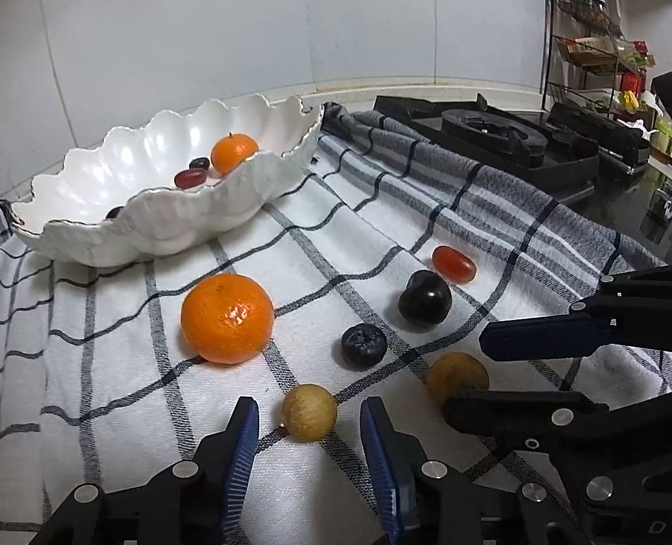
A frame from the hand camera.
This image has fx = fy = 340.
Question: Tell me if the mandarin located at 233,153 is nearer to the camera than 130 mm.
Answer: no

Question: What's the distance between the small yellow longan located at 310,412 and the mandarin located at 233,153? No need to be exact. Answer in a sentence.
Answer: The distance of the small yellow longan located at 310,412 from the mandarin located at 233,153 is about 255 mm.

Question: Using depth, how far is the dark cherry located at 424,297 from pixel 516,476? No need to be exact. Answer in a sentence.
Answer: A string stretched from the dark cherry located at 424,297 to pixel 516,476 would measure 94 mm.

